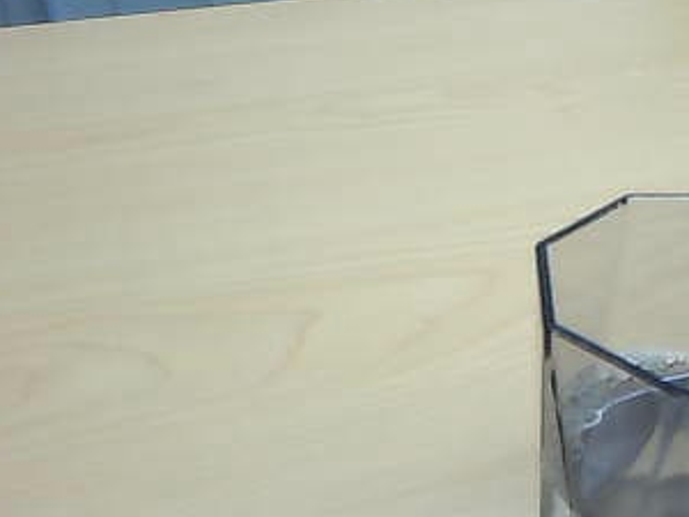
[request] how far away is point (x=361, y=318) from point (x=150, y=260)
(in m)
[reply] 0.097 meters
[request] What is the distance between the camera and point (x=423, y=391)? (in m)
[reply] 0.345 meters
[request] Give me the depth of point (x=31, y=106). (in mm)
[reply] 573 millimeters
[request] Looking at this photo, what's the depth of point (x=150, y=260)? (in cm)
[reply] 43.1 centimeters
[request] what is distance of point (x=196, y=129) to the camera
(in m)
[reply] 0.538 meters
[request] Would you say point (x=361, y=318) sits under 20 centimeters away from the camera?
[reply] no
